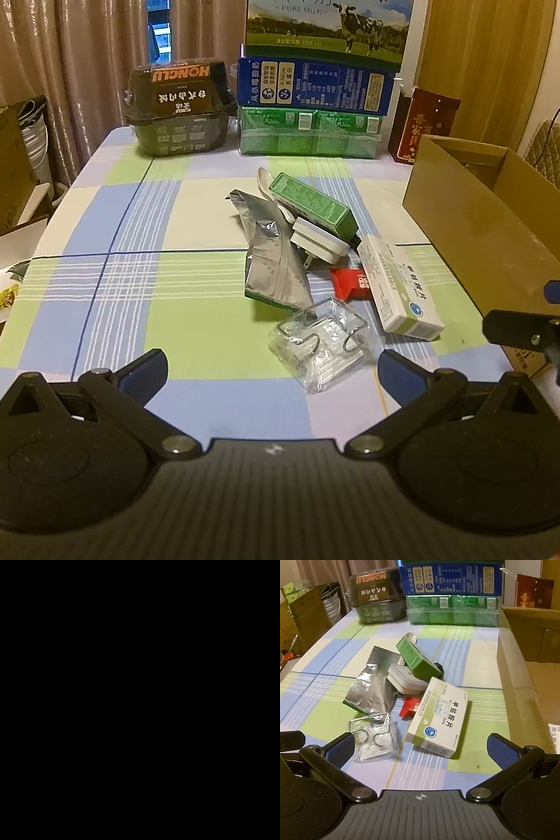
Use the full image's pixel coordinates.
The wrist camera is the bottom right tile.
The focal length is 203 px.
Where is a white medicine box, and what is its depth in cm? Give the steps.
Location: (439, 715)
Edges: (417, 708), (462, 727)
Apparent size = sqrt((462 - 417)^2 + (727 - 708)^2) = 49 px
Physical size ≈ 7.2 cm
Distance from the camera = focal length * physical size / apparent size = 203 * 7.2 / 49 = 29.8 cm
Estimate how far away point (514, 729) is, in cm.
25.9
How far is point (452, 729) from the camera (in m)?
0.28
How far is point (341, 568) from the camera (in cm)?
138.4
